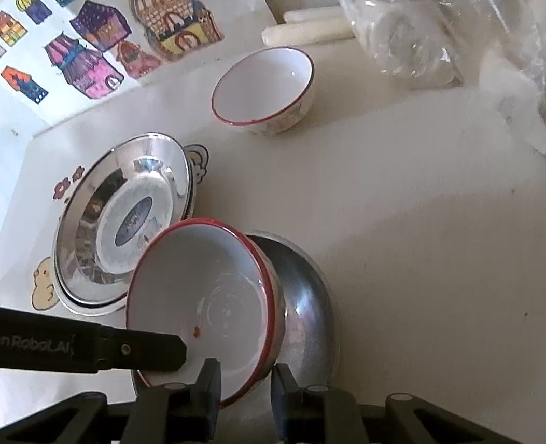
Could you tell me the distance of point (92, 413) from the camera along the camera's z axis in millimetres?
71

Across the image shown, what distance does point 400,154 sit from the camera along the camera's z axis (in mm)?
258

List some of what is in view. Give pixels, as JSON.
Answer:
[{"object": "steel bowl", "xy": [306, 302]}]

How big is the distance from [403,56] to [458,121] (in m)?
0.061

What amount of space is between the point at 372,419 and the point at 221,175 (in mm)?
257

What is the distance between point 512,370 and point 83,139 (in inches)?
19.70

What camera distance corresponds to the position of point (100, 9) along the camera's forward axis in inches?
13.19

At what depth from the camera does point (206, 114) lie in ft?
1.183

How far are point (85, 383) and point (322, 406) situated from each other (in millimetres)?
267

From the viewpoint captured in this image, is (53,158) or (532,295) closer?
(532,295)

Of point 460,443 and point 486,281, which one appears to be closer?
point 460,443

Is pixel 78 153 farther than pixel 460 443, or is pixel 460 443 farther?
pixel 78 153

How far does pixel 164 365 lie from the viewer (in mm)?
153

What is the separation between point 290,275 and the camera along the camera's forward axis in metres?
0.206

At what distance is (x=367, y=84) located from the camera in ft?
0.979

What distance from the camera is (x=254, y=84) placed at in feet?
1.056

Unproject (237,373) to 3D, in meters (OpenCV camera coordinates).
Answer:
(-0.014, 0.063, 0.152)

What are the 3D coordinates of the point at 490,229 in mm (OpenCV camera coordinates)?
(133, 0, 209)
